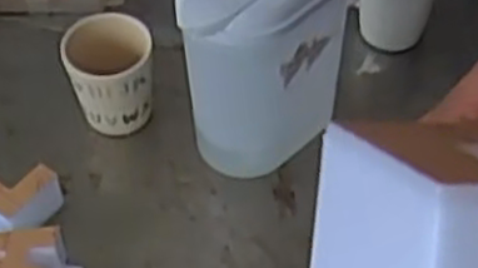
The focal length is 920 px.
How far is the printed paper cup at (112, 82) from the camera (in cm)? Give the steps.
Edge pixels: (109, 11), (109, 138)
Real span ≈ 10.8 cm
Span in the image = 138 - 11 = 127 px
Distance from the camera = focal length × real span / span in the image = 920 × 10.8 / 127 = 78.2 cm
